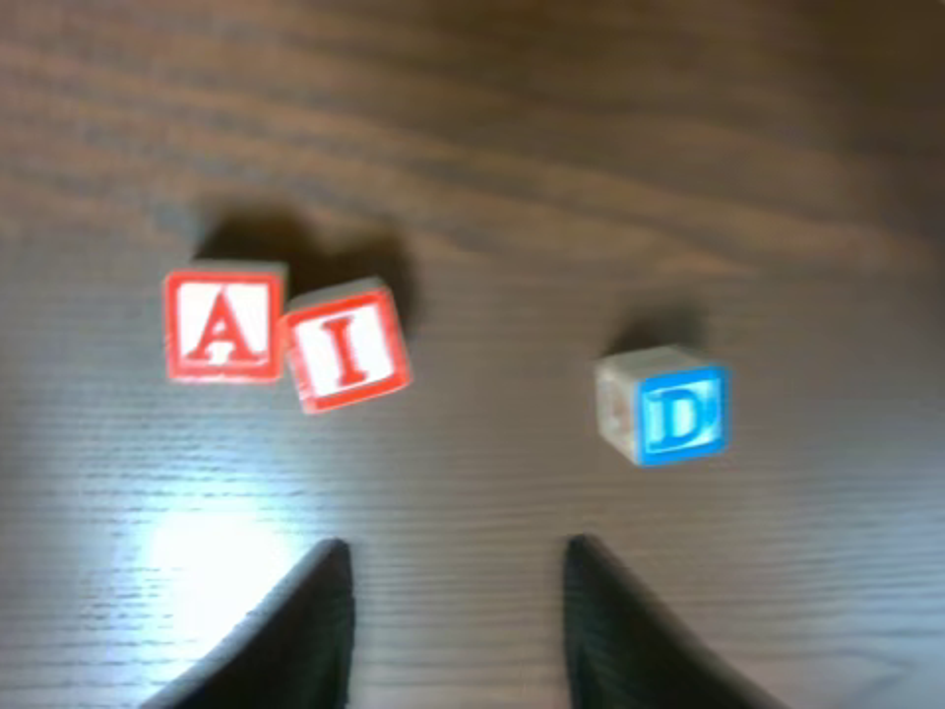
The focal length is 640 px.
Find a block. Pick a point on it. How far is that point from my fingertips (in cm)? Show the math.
Where the fingertips would meet: at (449, 586), depth ≈ 9.5 cm
Block: at (660, 385), depth ≈ 20.1 cm
Ahead = object depth - fingertip depth = 20.1 - 9.5 = 10.6 cm
Right of the fingertips ≈ 6.6 cm
Down from the fingertips ≈ -2.4 cm
Straight-line distance = √(ahead² + right² + down²) = √(10.6² + 6.6² + (-2.4)²) = 12.7 cm
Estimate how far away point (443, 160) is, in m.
0.20
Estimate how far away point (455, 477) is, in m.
0.23
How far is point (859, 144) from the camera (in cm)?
22.9
